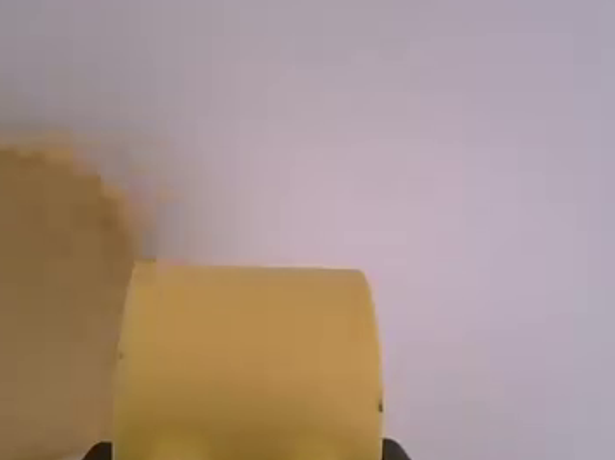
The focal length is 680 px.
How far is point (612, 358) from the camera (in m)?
0.19
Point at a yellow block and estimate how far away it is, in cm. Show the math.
Position in the image: (249, 379)
Endpoints: (114, 455), (378, 458)
Apparent size = sqrt((378 - 114)^2 + (458 - 455)^2) = 264 px
Actual size ≈ 3.3 cm
Distance = focal length * actual size / apparent size = 680 * 3.3 / 264 = 8.5 cm
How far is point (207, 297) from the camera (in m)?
0.10
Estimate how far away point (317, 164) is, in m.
0.17
